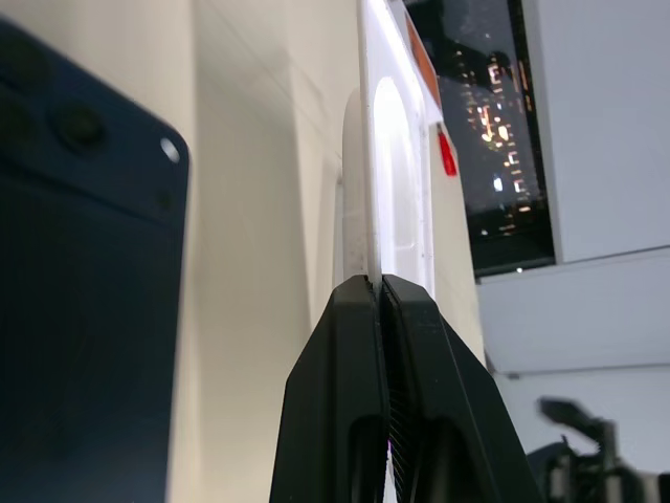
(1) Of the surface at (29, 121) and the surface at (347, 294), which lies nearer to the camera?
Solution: The surface at (347, 294).
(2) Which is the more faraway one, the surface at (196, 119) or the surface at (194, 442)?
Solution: The surface at (196, 119).
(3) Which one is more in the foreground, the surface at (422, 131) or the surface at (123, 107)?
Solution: The surface at (123, 107).
